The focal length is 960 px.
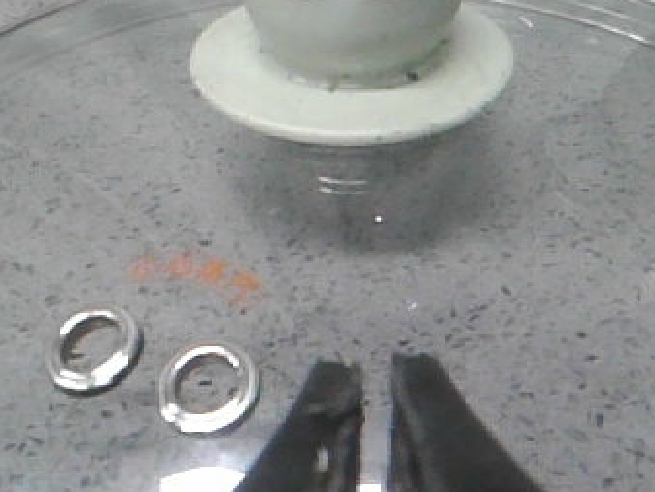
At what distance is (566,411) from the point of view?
17.2 cm

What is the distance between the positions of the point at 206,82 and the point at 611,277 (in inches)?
3.70

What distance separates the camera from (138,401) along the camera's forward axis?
178 mm

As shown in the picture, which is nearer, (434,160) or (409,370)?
(409,370)

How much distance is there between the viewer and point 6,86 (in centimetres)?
27.5

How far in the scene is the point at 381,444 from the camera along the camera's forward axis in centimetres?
16.6

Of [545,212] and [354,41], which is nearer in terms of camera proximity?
[354,41]

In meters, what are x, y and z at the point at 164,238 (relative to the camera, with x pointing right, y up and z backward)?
(-0.036, 0.002, -0.216)

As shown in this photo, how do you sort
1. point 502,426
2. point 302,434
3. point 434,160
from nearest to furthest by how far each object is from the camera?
point 302,434 < point 502,426 < point 434,160

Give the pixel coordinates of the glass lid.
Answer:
(624, 261)

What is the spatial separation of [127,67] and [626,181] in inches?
5.78

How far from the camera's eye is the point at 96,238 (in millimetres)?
217

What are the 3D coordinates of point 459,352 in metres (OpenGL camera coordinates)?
(0.025, -0.020, -0.183)

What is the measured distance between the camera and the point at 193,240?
0.215m

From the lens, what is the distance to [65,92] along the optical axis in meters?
0.271

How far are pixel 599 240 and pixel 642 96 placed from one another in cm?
6.9

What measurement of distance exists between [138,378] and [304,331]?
0.032 m

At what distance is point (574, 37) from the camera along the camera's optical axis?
0.289m
